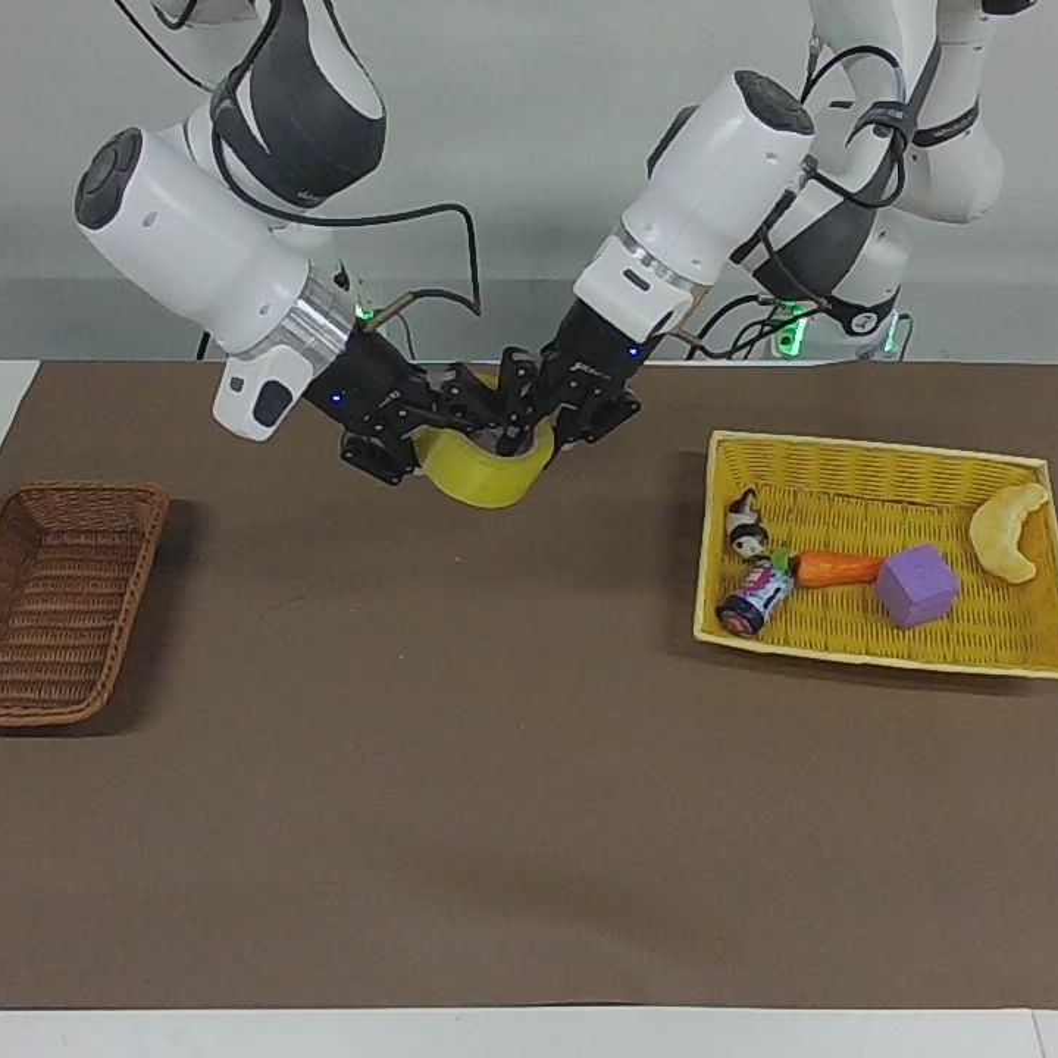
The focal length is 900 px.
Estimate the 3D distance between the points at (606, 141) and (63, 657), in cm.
126.3
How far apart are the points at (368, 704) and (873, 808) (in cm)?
52.0
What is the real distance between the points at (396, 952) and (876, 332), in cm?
104.8
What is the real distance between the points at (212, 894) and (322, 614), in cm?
30.4
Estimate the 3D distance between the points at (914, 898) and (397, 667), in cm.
55.6
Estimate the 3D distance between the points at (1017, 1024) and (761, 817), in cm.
26.5
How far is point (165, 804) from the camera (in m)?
0.880
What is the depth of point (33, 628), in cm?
97.9
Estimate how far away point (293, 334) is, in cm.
61.1
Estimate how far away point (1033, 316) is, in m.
2.014
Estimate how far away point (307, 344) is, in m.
0.621
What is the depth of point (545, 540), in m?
1.073
